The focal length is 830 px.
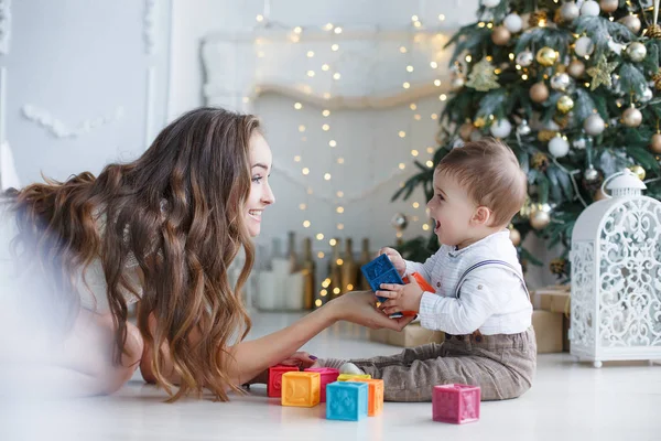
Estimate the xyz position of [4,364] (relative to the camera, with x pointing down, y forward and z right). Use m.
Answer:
(0.30, 1.75, -0.69)

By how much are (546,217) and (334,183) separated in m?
1.76

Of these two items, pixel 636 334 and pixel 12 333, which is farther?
pixel 636 334

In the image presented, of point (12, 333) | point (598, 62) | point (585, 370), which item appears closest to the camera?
point (12, 333)

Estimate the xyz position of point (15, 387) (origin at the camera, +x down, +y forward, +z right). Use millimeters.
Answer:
(354, 1752, -667)

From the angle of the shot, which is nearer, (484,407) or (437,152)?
(484,407)

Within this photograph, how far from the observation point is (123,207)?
168cm

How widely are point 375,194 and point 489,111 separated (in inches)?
60.0

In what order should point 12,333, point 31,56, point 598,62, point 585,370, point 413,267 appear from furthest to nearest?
point 31,56 → point 598,62 → point 585,370 → point 413,267 → point 12,333

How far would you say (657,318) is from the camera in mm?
2602

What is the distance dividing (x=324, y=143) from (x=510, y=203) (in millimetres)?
3010

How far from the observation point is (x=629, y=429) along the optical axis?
5.18 feet

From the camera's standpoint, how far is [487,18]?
389cm

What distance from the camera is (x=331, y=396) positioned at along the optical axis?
1601mm

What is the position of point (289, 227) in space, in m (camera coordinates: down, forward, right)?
(0.04, 4.88, -0.24)

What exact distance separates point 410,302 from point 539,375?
731mm

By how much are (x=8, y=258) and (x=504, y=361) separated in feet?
3.72

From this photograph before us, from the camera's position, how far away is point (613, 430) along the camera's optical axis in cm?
157

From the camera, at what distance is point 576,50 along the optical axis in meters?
3.26

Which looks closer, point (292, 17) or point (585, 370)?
point (585, 370)

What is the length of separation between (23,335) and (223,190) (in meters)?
0.51

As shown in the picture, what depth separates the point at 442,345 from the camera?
1984 millimetres

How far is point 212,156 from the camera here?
1754 mm
